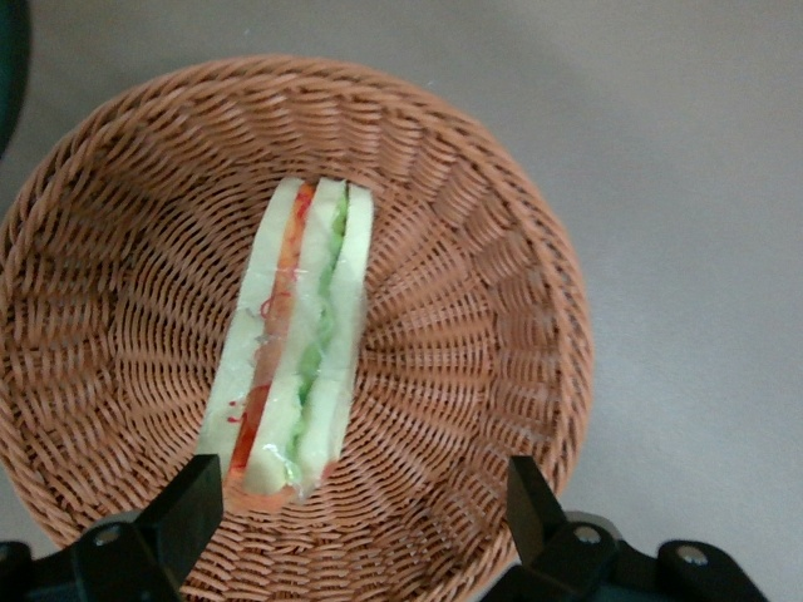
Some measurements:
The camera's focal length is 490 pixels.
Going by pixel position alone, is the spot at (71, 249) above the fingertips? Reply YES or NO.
YES
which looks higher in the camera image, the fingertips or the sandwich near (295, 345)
the sandwich near (295, 345)
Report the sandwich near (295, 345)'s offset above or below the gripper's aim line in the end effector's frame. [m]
0.033 up
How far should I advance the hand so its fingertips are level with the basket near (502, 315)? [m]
0.109
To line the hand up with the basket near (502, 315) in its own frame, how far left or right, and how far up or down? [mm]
66 to the right and 30 up
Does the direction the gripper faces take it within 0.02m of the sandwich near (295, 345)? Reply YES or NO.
NO
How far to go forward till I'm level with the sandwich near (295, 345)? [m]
0.031
